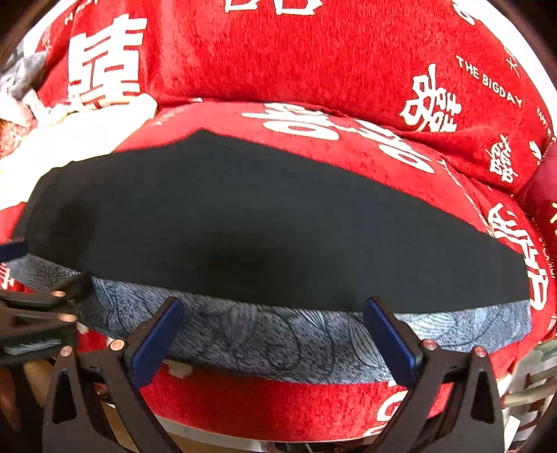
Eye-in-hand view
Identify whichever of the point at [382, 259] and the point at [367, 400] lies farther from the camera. The point at [382, 259]
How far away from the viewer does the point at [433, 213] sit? ~18.2 centimetres
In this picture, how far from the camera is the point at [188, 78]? ~35.1 centimetres
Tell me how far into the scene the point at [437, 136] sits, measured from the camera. ~35.5 centimetres
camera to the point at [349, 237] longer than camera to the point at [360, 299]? Yes
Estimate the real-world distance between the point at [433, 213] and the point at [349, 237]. ~12.0 centimetres
